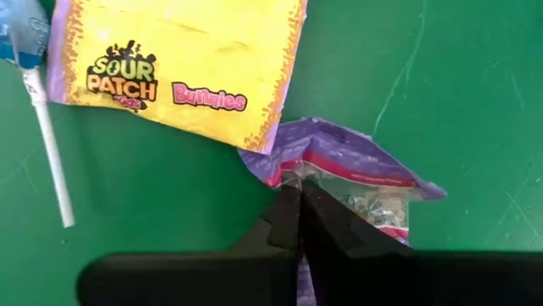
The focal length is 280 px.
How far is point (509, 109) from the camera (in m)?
0.113
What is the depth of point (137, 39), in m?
0.085
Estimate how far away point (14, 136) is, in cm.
9.4
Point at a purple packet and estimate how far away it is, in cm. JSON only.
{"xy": [339, 166], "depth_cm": 10.4}
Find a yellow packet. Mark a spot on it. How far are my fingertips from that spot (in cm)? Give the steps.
Where the fingertips would meet: pixel (297, 200), depth ≈ 10.9 cm
Yellow packet: pixel (179, 68), depth ≈ 8.7 cm
Ahead = object depth - fingertip depth = 8.7 - 10.9 = -2.2 cm
Right of the fingertips ≈ -4.0 cm
Down from the fingertips ≈ -4.5 cm
Total distance = sqrt(ahead^2 + right^2 + down^2) = sqrt((-2.2)^2 + (-4.0)^2 + (-4.5)^2) = 6.4 cm
